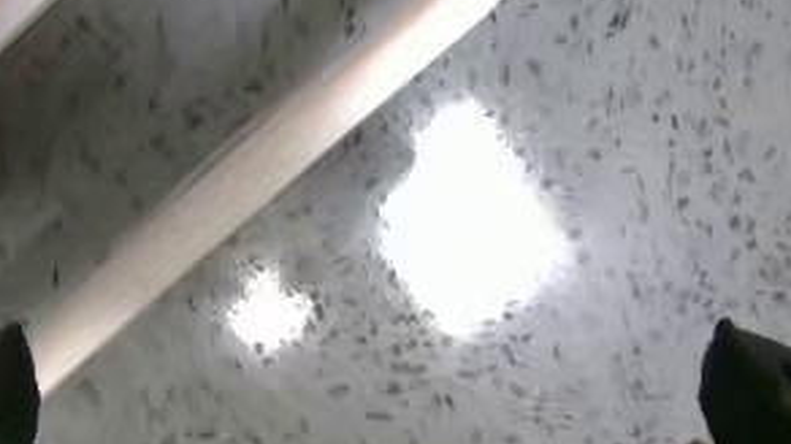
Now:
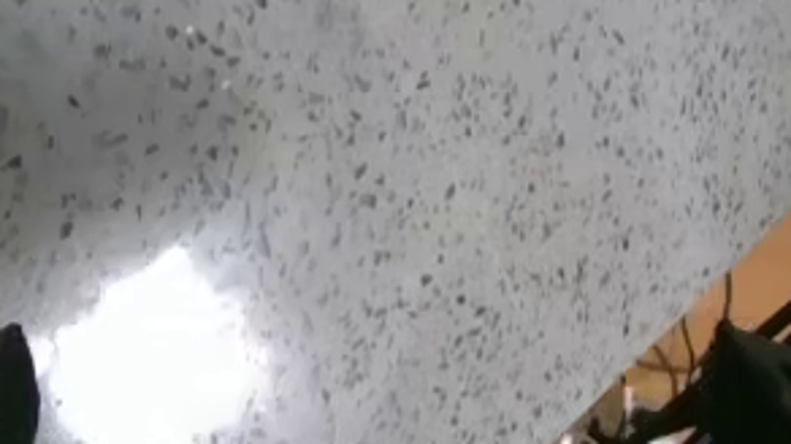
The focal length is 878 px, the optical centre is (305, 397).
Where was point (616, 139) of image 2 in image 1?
out of view
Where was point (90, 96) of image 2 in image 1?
out of view
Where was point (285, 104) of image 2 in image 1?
out of view
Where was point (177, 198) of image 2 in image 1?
out of view
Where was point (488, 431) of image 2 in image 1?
out of view
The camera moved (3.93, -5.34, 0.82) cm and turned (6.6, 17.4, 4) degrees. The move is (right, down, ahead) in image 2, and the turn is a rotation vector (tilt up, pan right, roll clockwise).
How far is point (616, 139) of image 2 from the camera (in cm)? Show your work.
Match in image 1: out of view, so can't triangulate
Estimated depth ≈ 24.6 cm
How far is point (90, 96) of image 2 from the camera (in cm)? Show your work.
Match in image 1: out of view, so can't triangulate
Estimated depth ≈ 18.1 cm
